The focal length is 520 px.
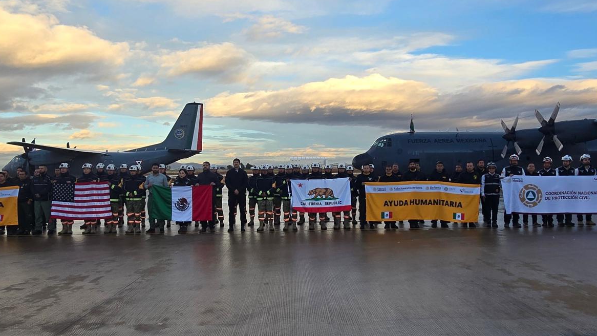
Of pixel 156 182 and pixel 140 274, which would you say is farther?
pixel 156 182

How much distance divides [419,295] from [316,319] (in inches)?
61.9

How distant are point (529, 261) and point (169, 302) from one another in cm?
564

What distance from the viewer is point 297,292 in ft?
21.5

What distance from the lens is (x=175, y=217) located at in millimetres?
12970

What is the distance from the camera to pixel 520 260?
8.47m

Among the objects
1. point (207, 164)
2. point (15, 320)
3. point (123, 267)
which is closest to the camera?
point (15, 320)

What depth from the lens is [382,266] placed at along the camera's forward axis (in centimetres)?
817

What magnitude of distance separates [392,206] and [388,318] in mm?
7788

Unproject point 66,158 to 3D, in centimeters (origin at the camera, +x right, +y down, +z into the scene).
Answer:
(-1465, -61, 3288)

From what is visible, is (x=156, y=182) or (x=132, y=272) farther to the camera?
(x=156, y=182)

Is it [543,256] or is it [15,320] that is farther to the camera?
[543,256]

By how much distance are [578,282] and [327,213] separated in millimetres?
8761

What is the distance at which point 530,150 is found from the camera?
2429cm

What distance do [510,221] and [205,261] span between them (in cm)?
873

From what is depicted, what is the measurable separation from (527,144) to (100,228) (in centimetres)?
1885

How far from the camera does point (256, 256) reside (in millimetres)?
9118

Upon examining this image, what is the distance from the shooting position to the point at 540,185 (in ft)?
43.4

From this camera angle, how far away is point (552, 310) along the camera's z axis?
5.57 metres

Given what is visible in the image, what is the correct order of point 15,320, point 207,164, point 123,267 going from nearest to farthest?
point 15,320 < point 123,267 < point 207,164

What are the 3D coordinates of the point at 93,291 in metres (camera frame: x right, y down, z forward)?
(-2.65, 1.60, 6.74)

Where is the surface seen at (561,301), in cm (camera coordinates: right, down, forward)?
(298, 151, 592)

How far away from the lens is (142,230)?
44.0 ft
